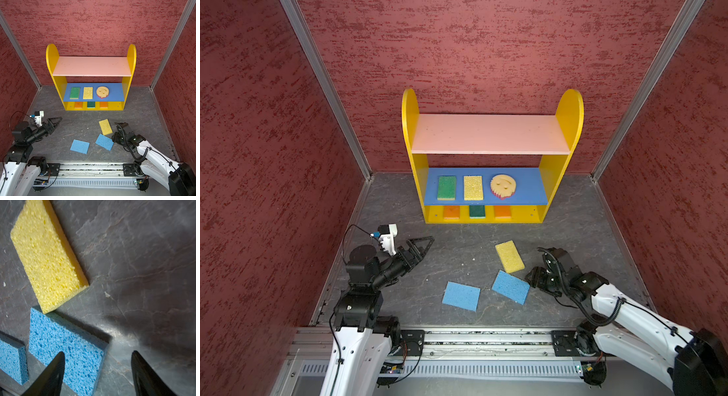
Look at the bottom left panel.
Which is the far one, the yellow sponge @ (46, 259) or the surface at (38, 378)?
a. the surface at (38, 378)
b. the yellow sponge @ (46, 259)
b.

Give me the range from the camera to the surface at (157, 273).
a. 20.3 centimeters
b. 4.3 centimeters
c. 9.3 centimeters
c.

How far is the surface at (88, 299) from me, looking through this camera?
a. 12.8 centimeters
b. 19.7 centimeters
a.

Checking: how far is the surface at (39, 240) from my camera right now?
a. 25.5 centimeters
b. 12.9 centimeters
b.

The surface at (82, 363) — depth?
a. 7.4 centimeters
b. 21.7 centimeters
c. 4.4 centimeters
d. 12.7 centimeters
d.

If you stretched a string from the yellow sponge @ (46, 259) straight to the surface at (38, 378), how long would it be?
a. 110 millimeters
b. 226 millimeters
a.

